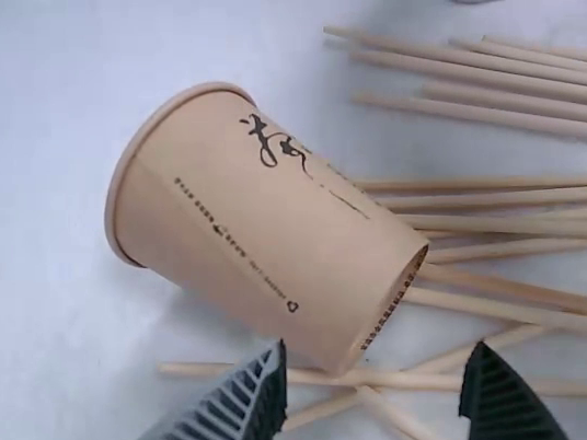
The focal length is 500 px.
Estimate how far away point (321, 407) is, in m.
0.160
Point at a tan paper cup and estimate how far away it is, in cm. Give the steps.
Location: (221, 205)
Opposite edges: (211, 301), (310, 152)
Size in pixels = √((310 − 211)² + (301 − 152)²) = 179 px
Real size ≈ 4.9 cm
Depth = focal length × real size / size in pixels = 500 × 4.9 / 179 = 13.7 cm
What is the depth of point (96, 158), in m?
0.229
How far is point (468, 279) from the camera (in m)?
0.167
